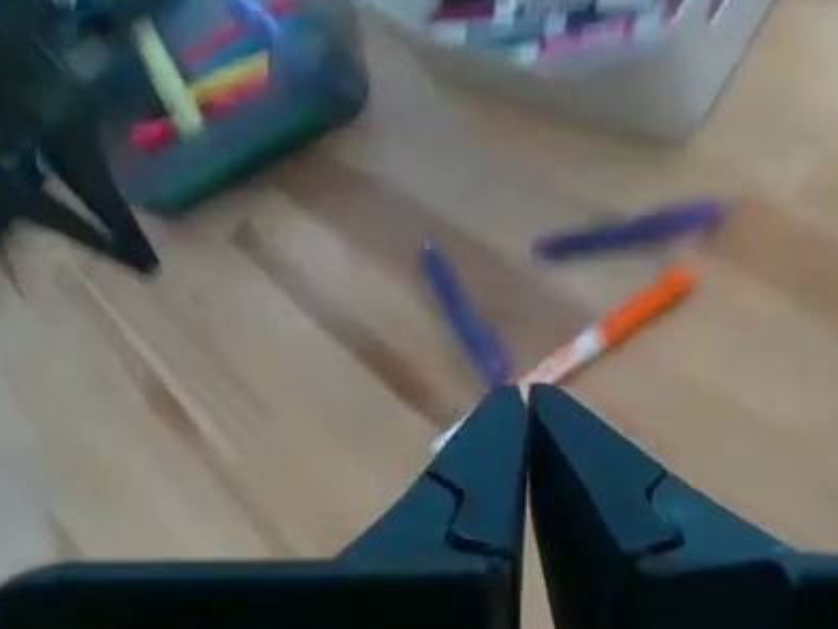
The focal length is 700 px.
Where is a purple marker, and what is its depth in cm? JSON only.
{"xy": [696, 216], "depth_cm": 30.2}
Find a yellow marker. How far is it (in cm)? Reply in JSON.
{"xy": [165, 77], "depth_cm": 44.3}
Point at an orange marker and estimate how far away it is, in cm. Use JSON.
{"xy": [602, 337], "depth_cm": 29.9}
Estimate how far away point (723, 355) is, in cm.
28.1
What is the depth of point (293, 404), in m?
0.365
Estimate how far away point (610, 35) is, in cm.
33.9
